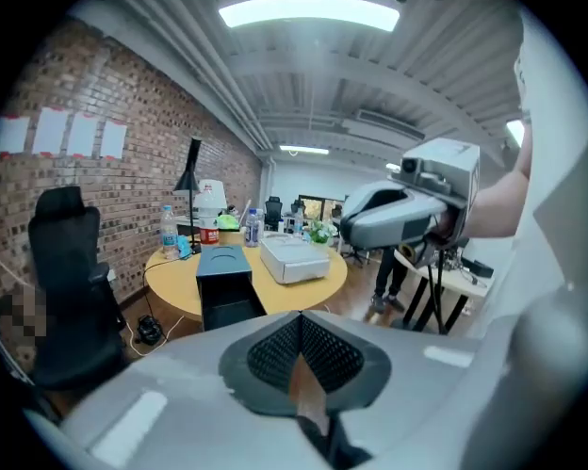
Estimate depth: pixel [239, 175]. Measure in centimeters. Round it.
Approx. 289 centimeters
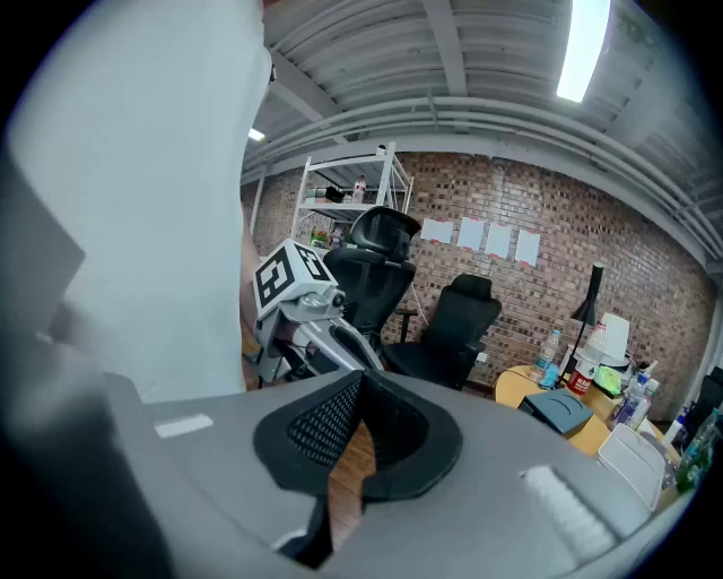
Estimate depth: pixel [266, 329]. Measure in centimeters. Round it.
Approx. 16 centimeters
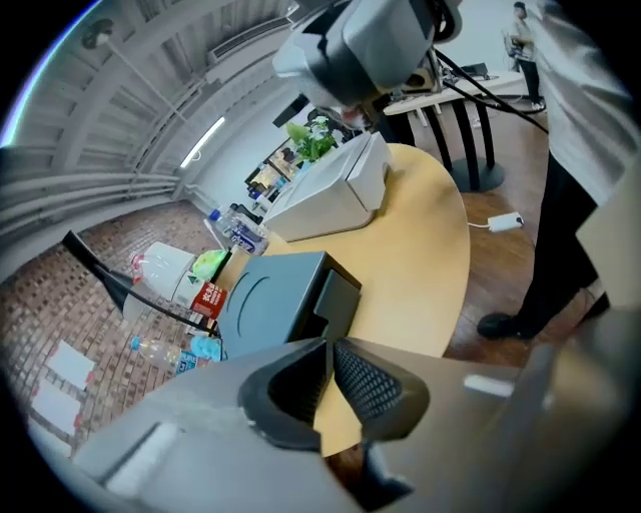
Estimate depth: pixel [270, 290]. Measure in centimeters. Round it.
Approx. 17 centimeters
